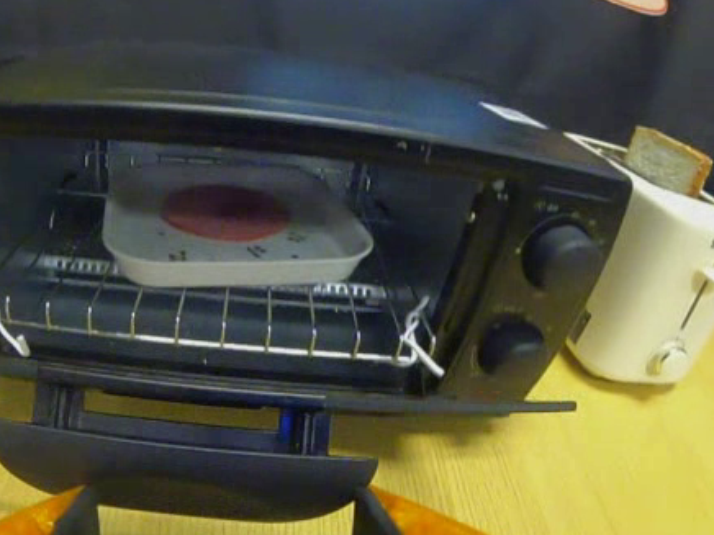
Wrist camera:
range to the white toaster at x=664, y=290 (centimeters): 31.5
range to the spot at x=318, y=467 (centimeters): 13.6
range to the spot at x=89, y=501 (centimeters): 11.8
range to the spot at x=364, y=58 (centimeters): 63.7
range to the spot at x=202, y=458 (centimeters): 13.0
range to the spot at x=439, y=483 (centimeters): 25.0
